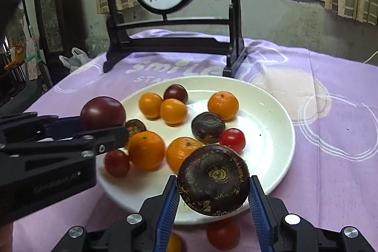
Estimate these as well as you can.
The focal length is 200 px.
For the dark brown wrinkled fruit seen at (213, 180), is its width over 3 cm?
yes

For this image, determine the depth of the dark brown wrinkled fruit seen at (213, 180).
11.1 cm

